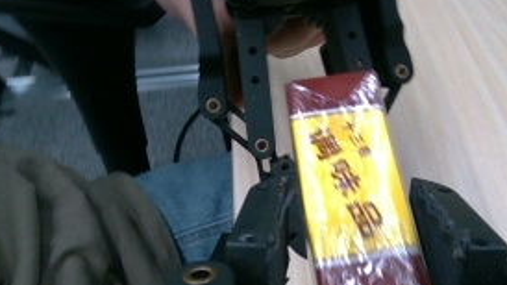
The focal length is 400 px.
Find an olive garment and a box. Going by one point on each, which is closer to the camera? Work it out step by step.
Olive garment: at (28, 254), depth ≈ 24.8 cm
Box: at (356, 198), depth ≈ 8.9 cm
Depths: 8.9 < 24.8
Answer: box
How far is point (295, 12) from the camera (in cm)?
15.4
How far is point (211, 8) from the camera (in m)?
0.14
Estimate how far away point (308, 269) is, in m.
0.23
